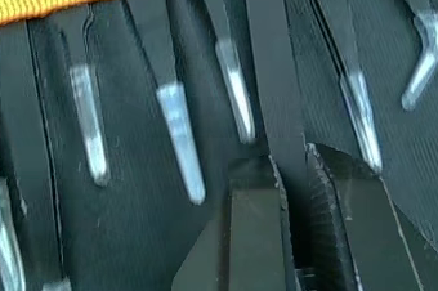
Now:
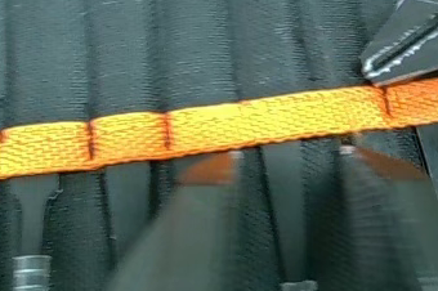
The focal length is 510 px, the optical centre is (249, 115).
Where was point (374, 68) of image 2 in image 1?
out of view
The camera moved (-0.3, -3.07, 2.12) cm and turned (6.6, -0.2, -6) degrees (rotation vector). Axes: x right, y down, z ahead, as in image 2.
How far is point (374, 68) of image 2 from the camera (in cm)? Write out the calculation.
Same point in image 1: out of view, so can't triangulate
Estimated depth ~ 10.4 cm
